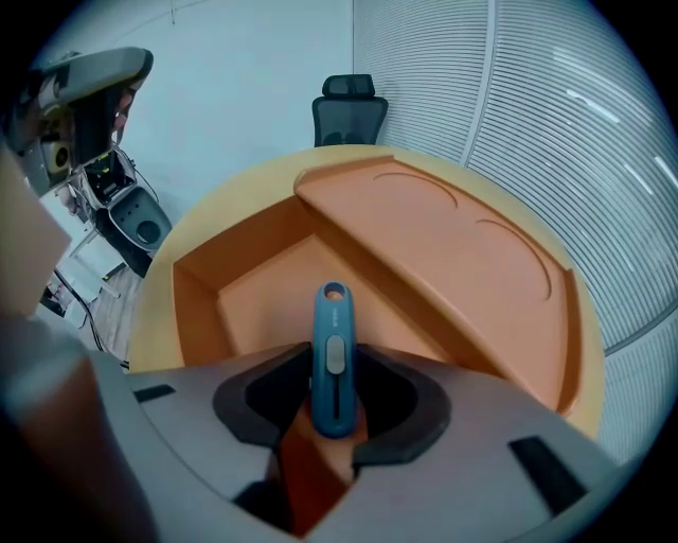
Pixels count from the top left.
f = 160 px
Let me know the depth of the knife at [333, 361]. 8.9 cm.
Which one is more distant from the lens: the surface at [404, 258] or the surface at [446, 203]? The surface at [446, 203].
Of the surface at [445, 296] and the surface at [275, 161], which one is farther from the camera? The surface at [275, 161].
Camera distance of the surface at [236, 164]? 118.3 cm.
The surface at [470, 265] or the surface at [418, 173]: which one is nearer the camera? The surface at [470, 265].
